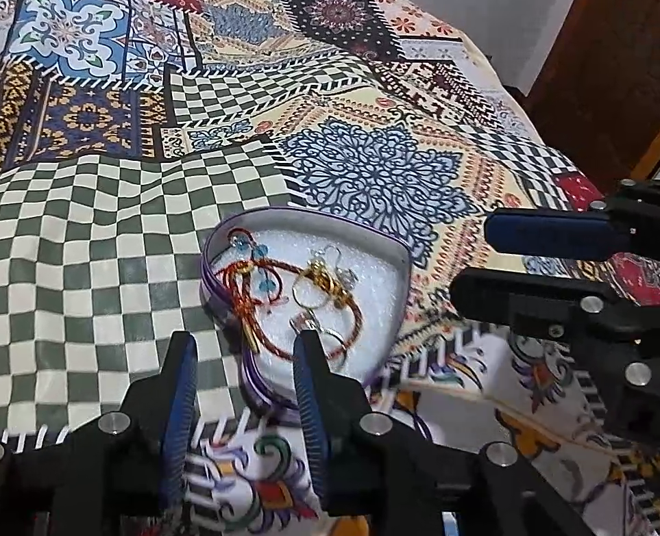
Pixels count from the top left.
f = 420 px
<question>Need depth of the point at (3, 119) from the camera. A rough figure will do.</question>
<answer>23 centimetres</answer>
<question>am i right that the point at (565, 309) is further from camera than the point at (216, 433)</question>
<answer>no</answer>
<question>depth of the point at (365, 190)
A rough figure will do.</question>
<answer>26 centimetres</answer>
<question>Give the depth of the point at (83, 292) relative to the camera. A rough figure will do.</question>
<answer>18 centimetres</answer>
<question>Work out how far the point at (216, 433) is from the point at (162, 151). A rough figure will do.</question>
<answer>21 centimetres</answer>
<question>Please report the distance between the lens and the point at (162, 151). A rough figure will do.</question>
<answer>28 centimetres</answer>
